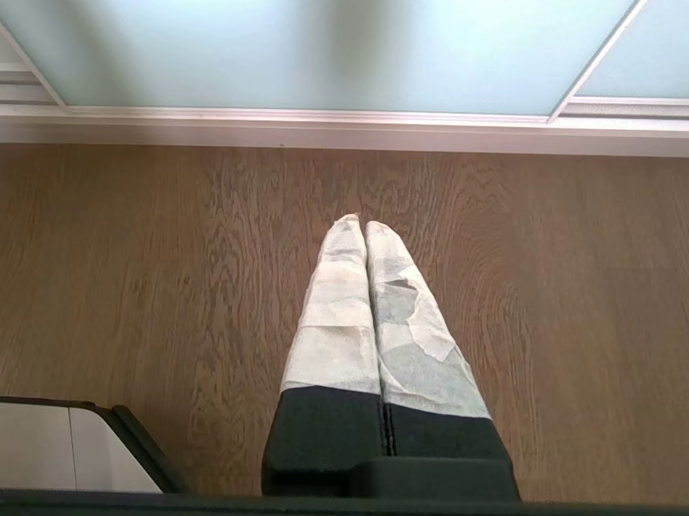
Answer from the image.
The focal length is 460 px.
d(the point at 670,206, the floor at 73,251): 1.038 m.
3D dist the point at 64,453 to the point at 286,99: 0.568 m.
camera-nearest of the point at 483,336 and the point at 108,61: The point at 108,61.
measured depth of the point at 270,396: 0.693 m.
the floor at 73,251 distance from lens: 0.741 m.
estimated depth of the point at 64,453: 0.420 m.
